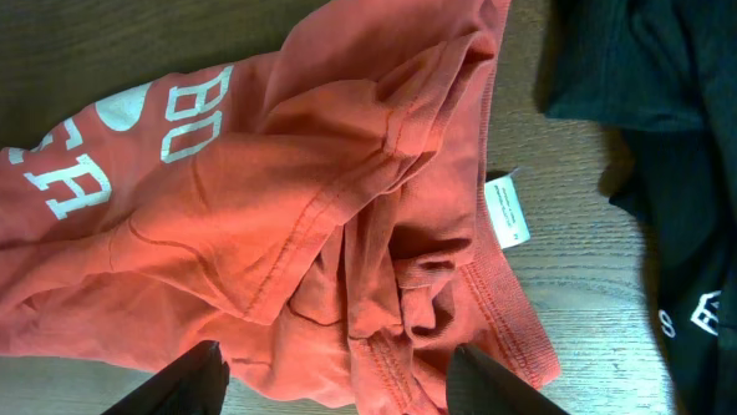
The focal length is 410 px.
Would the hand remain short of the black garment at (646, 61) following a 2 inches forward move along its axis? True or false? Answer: True.
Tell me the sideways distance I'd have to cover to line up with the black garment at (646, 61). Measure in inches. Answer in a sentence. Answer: The TCP must translate sideways to align with the black garment at (646, 61), by 4.6 inches right.
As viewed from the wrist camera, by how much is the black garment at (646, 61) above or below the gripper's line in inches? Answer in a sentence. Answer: Relative to where the jaws point in the wrist view, the black garment at (646, 61) is 2.4 inches up.
